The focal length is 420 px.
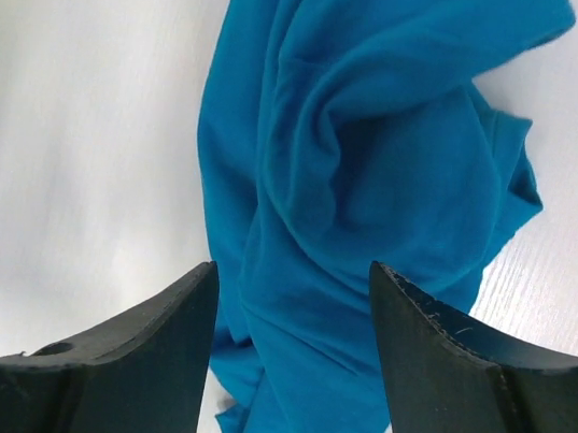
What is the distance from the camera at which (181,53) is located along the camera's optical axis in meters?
0.25

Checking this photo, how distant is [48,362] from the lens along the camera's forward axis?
0.207 feet

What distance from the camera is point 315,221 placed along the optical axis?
0.529 feet

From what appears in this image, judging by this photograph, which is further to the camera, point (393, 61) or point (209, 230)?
point (209, 230)

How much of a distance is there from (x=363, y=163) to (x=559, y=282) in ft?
0.44

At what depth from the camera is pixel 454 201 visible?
0.16 metres

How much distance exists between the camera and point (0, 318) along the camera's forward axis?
0.28 meters

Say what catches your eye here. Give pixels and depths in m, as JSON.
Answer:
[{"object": "blue cloth", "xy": [377, 169], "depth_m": 0.162}]

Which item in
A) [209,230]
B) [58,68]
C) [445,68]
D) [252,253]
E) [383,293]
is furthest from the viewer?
[58,68]

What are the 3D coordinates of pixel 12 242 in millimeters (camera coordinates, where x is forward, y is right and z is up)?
(279, -183, -17)

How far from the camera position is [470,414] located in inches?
2.44

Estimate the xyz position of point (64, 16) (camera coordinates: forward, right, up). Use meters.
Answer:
(0.262, -0.139, 0.123)

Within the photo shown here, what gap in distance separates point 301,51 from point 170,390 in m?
0.12

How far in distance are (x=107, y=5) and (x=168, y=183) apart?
4.48 inches

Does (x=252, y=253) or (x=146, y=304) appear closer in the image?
(x=146, y=304)

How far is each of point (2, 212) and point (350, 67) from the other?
25.4cm

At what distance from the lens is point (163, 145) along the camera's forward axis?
253 millimetres

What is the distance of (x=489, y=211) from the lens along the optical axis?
16.2 cm
